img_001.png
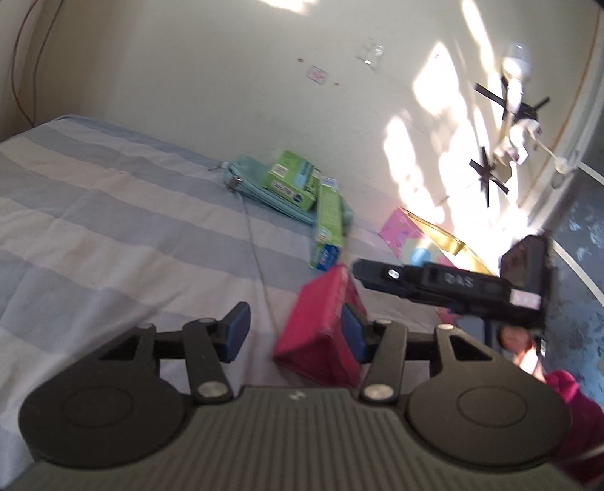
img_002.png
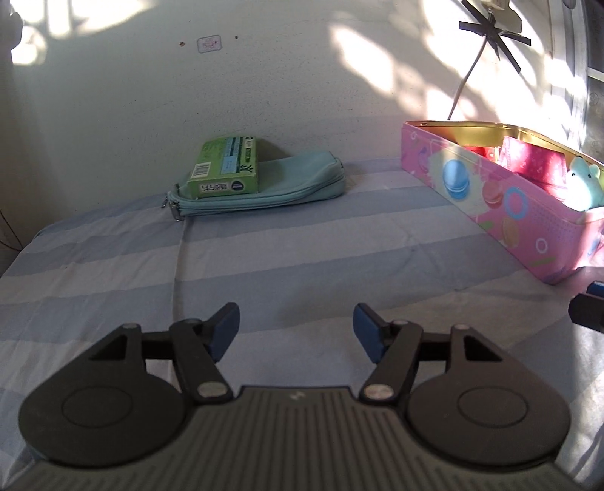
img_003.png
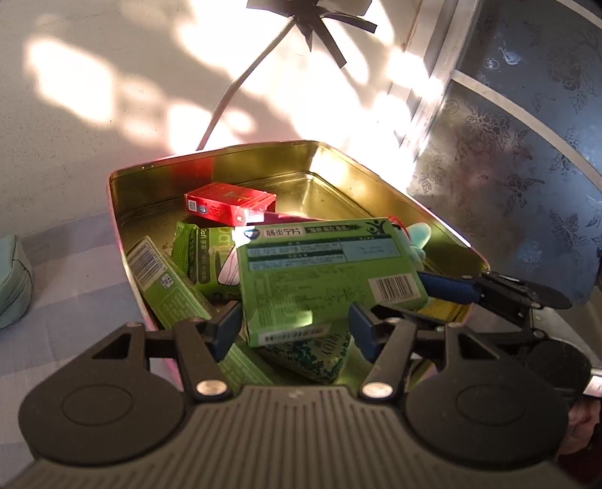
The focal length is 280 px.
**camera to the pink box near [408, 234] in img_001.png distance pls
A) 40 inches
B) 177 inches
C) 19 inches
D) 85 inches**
C

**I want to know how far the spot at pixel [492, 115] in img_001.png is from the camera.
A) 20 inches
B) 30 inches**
A

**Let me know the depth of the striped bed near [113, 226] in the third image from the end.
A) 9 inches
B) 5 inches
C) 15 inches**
A

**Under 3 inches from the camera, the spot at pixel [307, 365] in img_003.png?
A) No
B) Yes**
A

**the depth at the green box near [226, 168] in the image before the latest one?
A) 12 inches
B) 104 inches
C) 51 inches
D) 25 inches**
A

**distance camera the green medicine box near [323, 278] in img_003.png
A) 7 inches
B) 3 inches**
A

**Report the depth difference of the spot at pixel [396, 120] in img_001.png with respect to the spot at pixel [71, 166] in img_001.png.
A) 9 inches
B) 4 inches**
A

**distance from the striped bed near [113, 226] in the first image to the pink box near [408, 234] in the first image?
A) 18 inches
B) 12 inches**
A

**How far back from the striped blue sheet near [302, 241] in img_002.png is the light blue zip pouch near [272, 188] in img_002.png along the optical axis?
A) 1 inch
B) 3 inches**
B

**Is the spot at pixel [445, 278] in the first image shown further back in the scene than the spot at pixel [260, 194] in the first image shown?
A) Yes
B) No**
B

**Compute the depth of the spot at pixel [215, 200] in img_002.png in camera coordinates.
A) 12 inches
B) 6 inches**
A

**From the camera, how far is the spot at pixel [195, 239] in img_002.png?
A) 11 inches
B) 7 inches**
A

